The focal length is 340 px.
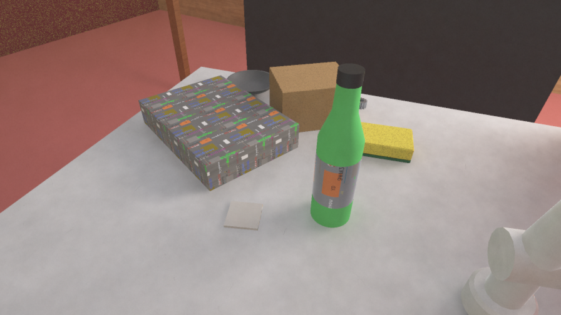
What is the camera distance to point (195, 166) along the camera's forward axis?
55.6 centimetres

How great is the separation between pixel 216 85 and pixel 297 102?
19.7 cm

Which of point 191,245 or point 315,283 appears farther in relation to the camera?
point 191,245

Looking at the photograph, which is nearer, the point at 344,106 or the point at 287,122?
the point at 344,106

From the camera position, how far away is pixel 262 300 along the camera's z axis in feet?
1.32

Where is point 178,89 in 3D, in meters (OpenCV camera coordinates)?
(-0.214, -0.143, 0.714)

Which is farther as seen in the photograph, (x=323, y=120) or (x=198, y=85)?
(x=198, y=85)

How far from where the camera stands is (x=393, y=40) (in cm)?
103.0

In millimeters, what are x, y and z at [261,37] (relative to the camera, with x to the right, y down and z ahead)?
(-66, -416, 1170)

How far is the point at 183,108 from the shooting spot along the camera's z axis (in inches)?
25.70

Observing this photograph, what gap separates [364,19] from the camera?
3.357 ft

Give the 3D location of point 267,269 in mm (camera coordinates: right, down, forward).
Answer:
(-17, 145, 437)

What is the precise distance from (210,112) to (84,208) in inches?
10.40

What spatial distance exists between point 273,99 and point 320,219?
12.40 inches

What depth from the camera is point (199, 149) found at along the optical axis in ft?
1.81

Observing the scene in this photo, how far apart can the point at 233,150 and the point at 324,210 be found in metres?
0.18

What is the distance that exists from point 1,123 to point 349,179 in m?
2.29

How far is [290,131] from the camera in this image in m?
0.61

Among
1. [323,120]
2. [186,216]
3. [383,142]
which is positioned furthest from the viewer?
[323,120]

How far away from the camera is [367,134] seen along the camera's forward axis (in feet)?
2.08

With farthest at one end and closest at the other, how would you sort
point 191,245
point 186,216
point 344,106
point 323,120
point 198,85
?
point 198,85 → point 323,120 → point 186,216 → point 191,245 → point 344,106

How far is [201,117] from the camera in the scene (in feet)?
2.06

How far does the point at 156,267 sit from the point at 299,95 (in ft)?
1.25
